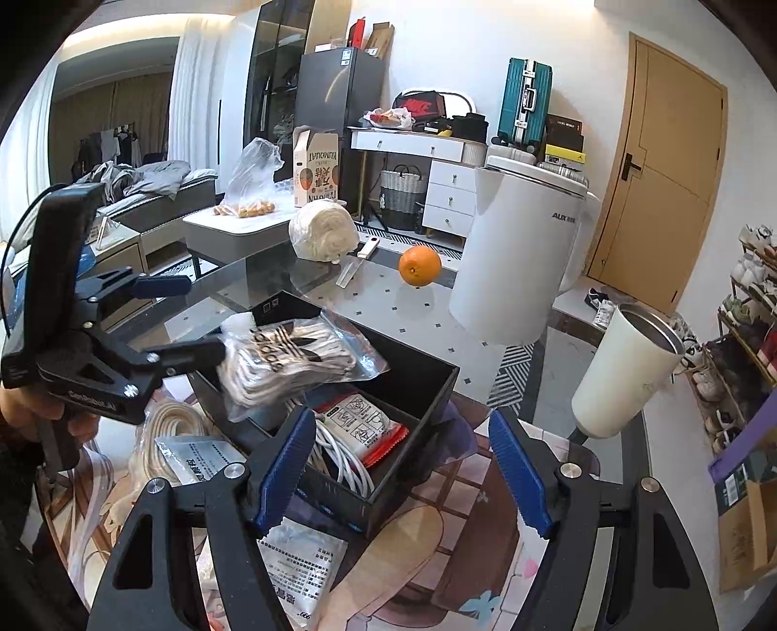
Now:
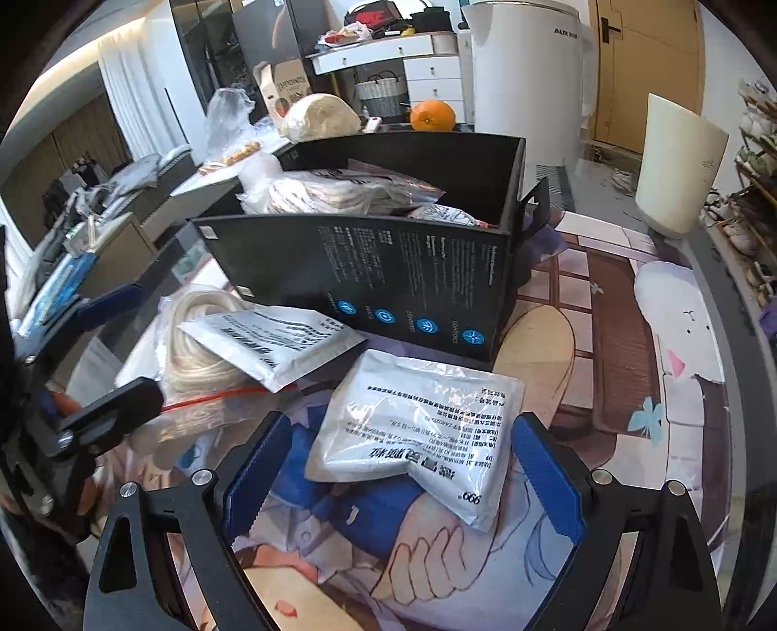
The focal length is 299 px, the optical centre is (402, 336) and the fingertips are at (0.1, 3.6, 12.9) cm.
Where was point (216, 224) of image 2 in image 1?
[194, 378]
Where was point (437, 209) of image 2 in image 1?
[361, 405]
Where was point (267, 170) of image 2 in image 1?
[237, 328]
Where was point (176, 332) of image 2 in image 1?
[153, 444]
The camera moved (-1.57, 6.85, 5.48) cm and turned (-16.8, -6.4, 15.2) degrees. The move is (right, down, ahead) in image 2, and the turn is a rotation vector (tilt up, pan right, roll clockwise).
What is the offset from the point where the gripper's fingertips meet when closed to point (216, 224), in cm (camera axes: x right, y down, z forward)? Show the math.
Match in image 1: (194, 378)
Lens distortion: too large to triangulate
Depth ≈ 13.1 cm
Right of the camera ≈ -10.2 cm
Down from the camera ≈ -6.1 cm
From the fingertips = (right, down, depth) - fingertips = (-10.2, -6.1, 13.1) - (0.1, 3.6, 12.9) = (-10.3, -9.7, 0.2) cm
Between the fingers? no
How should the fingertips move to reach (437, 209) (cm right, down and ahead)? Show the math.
Match in image 1: (361, 405)
Lens distortion: too large to triangulate
Depth ≈ 17.5 cm
Right of the camera ≈ 2.2 cm
Down from the camera ≈ -7.9 cm
From the fingertips = (right, down, depth) - fingertips = (2.2, -7.9, 17.5) - (0.1, 3.6, 12.9) = (2.1, -11.5, 4.6) cm
Between the fingers? no
